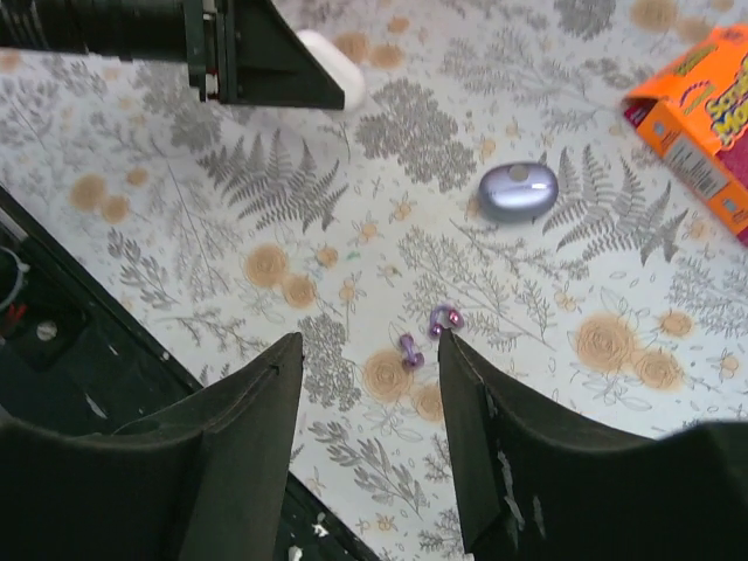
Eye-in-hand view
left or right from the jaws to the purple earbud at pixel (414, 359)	right
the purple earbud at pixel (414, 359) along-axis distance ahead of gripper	10 cm
